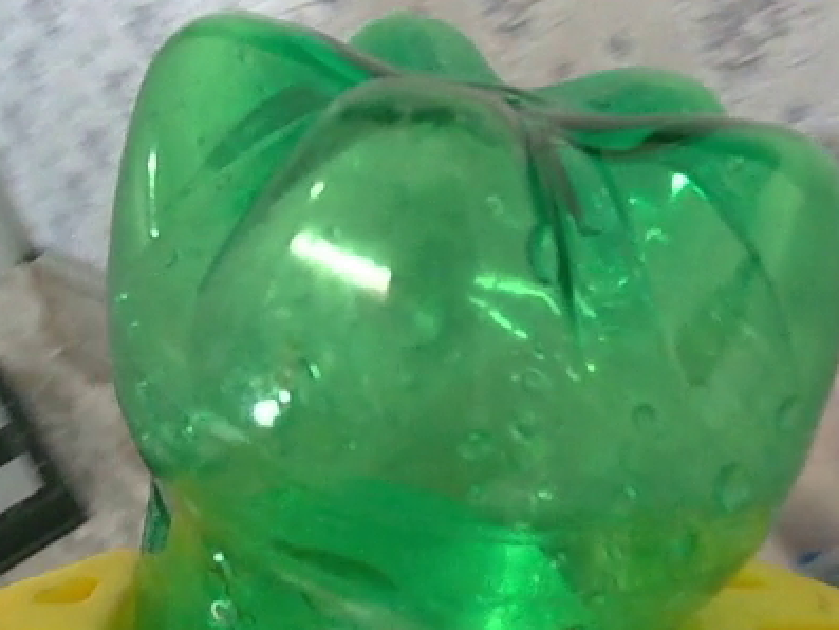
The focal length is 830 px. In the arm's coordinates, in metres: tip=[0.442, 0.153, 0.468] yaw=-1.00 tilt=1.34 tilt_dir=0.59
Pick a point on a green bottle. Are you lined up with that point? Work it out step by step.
Green bottle: pixel (478, 400)
Going straight down, the gripper lands at: (394, 586)
Error right in the picture ≈ 0.010 m
Error up in the picture ≈ -0.010 m (measured in the arm's xy plane; from this camera angle, the point appears above the landing spot)
Picture right, in the arm's axes = (cos(yaw), sin(yaw)) = (cos(-1.00), sin(-1.00)) = (0.540, -0.841)
Picture up, in the arm's axes = (-sin(yaw), cos(yaw)) = (0.841, 0.540)
Move = error right * picture right + error up * picture up = 0.010 * (0.540, -0.841) + (-0.010) * (0.841, 0.540) = (-0.003, -0.014) m
New position = tip + move = (0.442, 0.153) + (-0.003, -0.014) = (0.439, 0.139) m
Distance to move = sqrt((-0.003)^2 + (-0.014)^2) = 0.014 m
Lined up (within 0.02 m)? 0.014 < 0.02, so yes
